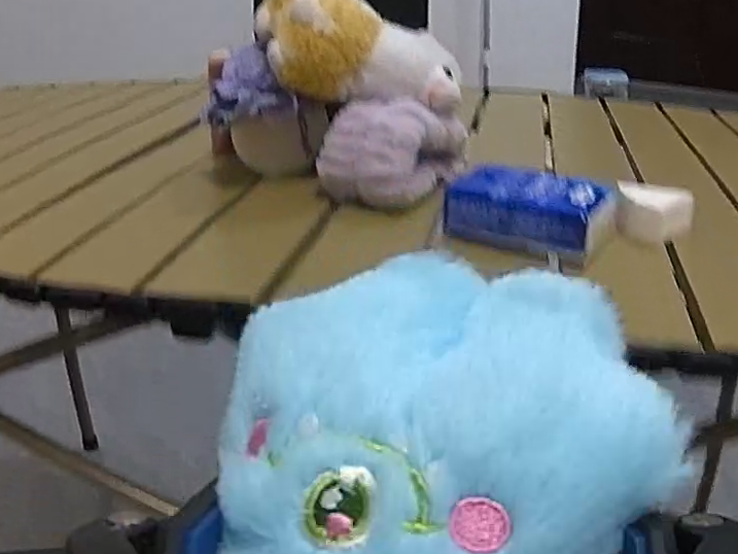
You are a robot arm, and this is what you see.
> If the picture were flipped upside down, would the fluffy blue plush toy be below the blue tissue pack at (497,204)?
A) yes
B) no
B
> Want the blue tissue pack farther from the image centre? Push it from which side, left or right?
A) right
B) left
B
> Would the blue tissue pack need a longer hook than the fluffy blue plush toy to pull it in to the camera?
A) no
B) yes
B
